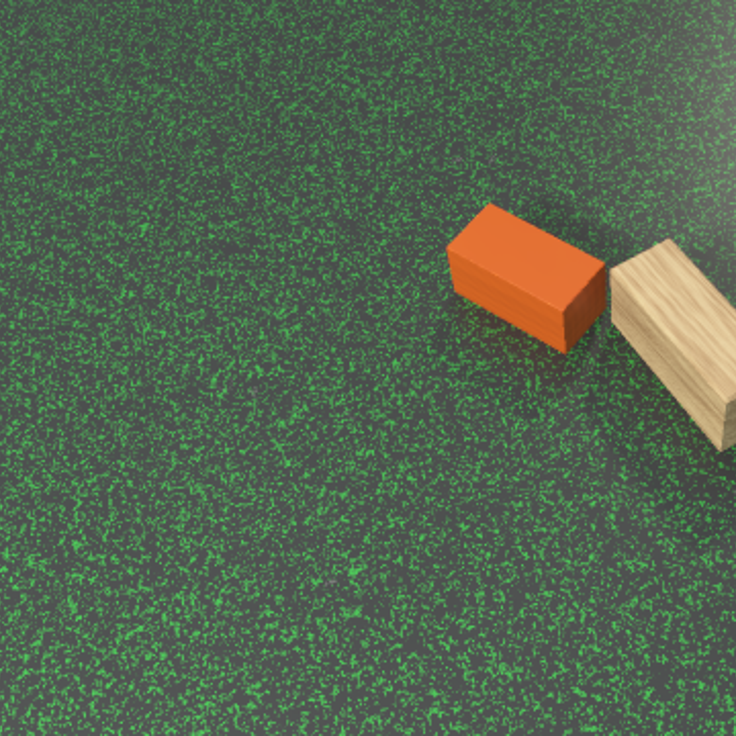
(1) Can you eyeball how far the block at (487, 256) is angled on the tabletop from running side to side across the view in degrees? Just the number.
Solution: 41
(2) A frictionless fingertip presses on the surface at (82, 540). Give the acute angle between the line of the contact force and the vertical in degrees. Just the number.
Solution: 0
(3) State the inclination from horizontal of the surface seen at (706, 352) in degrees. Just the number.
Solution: 1
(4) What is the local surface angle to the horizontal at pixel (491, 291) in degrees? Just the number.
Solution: 90
